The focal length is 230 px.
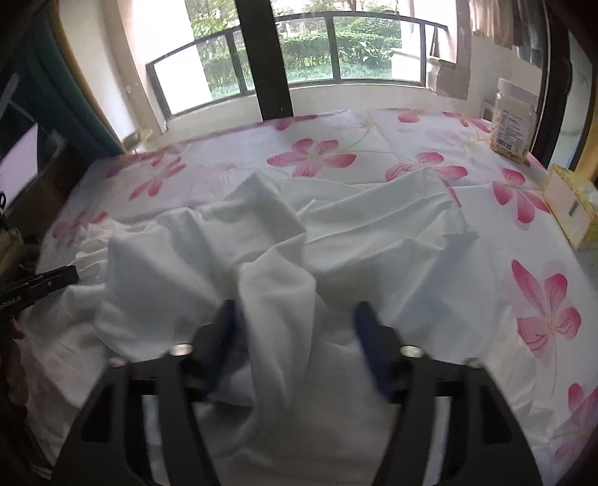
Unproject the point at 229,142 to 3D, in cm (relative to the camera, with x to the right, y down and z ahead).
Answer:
(-10.7, -17.0, 32.9)

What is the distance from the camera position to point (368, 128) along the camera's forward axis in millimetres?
282

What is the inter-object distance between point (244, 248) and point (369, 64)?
1.94 meters

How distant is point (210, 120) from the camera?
5.267ft

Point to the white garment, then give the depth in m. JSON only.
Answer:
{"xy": [269, 239], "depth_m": 0.134}

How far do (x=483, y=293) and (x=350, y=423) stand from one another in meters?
0.11

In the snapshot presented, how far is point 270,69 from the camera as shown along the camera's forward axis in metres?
0.34

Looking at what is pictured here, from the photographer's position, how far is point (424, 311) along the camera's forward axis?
0.11 metres

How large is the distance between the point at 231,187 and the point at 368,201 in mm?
151

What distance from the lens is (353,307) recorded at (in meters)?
0.12

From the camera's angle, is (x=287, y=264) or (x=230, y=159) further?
(x=230, y=159)

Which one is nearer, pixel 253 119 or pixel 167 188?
pixel 167 188

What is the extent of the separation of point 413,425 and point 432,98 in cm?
206.9

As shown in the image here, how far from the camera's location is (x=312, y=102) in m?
1.49

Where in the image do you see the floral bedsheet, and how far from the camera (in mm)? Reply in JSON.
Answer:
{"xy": [429, 131], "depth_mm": 259}

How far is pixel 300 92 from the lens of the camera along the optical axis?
1429 millimetres

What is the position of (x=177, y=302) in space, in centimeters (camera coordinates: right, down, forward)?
(-6.5, 2.9, 11.2)

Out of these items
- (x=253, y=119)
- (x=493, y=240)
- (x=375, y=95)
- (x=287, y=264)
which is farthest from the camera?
(x=253, y=119)

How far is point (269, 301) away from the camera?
0.322ft

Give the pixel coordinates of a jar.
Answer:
(514, 120)
